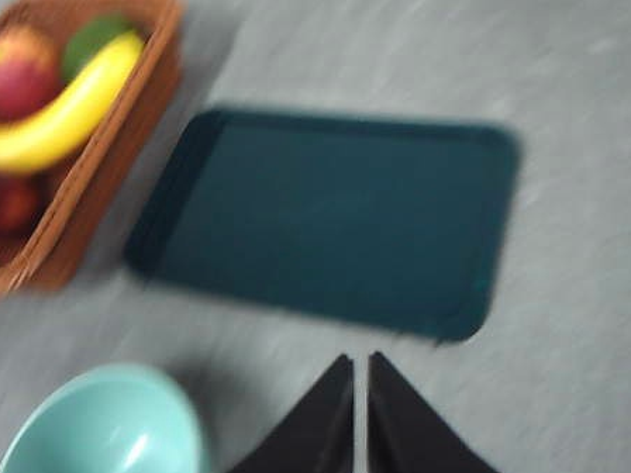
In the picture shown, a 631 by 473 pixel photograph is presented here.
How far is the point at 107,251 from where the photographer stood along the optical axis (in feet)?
1.616

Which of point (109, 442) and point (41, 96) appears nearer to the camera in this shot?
point (109, 442)

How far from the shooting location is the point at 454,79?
47.4 centimetres

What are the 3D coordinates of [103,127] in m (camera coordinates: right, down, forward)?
(-0.152, -0.079, 0.467)

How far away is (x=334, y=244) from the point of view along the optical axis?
0.430m

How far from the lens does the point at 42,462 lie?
0.369 metres

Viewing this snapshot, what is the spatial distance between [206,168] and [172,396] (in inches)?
8.05

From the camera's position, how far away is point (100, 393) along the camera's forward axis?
376 millimetres

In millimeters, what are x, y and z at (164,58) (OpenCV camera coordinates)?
(-122, -145, 522)

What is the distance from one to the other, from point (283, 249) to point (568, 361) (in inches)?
7.72

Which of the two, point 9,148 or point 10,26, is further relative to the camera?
point 10,26

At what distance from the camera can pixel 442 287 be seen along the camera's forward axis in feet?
1.276

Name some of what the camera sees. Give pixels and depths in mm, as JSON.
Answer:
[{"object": "dark tray", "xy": [334, 217], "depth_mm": 441}]

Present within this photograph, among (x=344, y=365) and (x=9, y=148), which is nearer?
(x=344, y=365)

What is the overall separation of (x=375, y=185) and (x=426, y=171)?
3.7 cm

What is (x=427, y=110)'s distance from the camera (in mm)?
467

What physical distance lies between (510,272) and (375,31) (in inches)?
9.82

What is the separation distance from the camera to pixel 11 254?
50.6 centimetres
